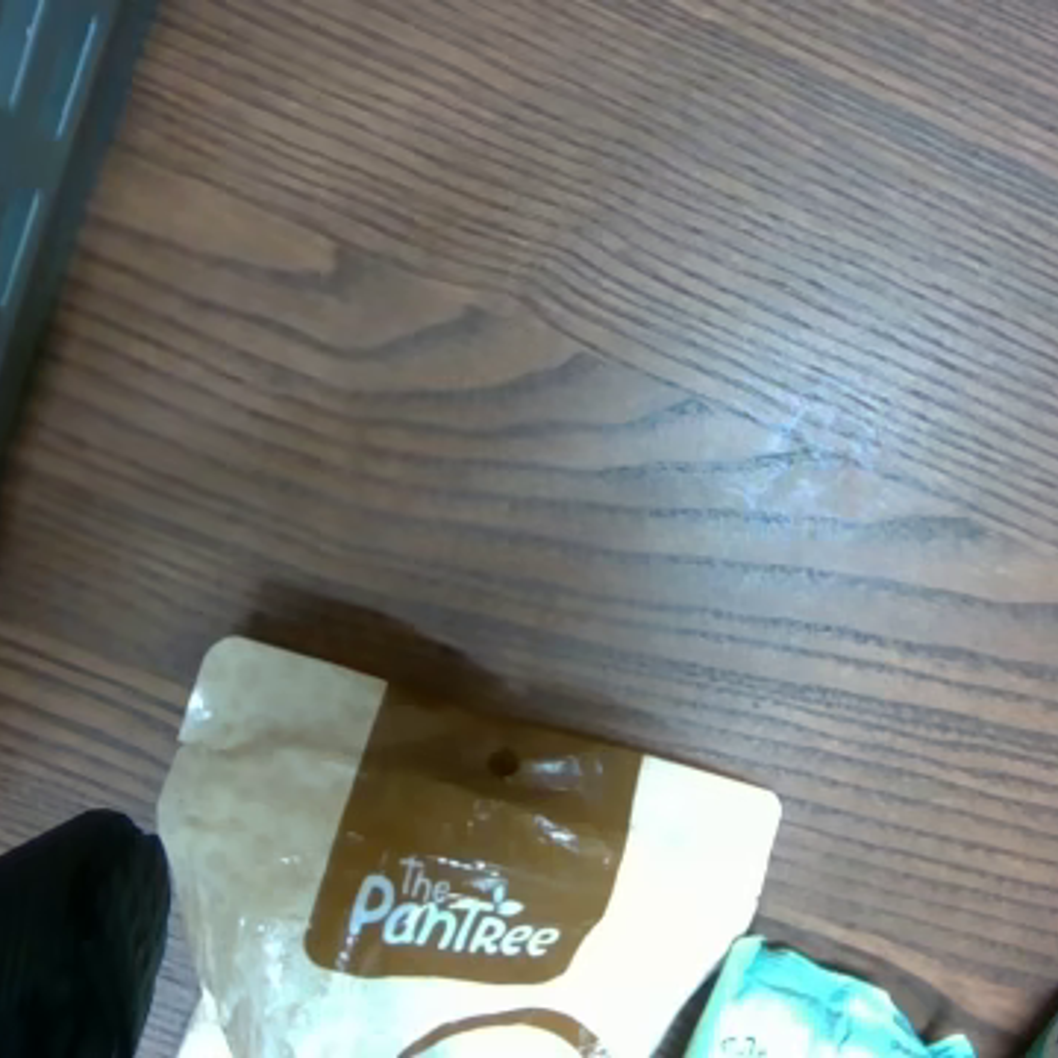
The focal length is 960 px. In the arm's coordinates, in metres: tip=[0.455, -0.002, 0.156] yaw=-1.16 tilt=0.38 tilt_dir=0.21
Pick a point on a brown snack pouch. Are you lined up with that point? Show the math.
Brown snack pouch: pixel (468, 880)
Spot straight below the gripper: (554, 609)
Error right in the picture ≈ -0.021 m
Error up in the picture ≈ -0.061 m
Picture right, in the arm's axes = (cos(yaw), sin(yaw)) = (cos(-1.16), sin(-1.16)) = (0.399, -0.917)
Picture up, in the arm's axes = (-sin(yaw), cos(yaw)) = (0.917, 0.399)
Move = error right * picture right + error up * picture up = -0.021 * (0.399, -0.917) + (-0.061) * (0.917, 0.399) = (-0.064, -0.005) m
Target = tip + move = (0.455, -0.002) + (-0.064, -0.005) = (0.391, -0.007) m
Length of the move = sqrt((-0.064)^2 + (-0.005)^2) = 0.064 m
Lined up (within 0.02 m)? 0.064 >= 0.02, so no
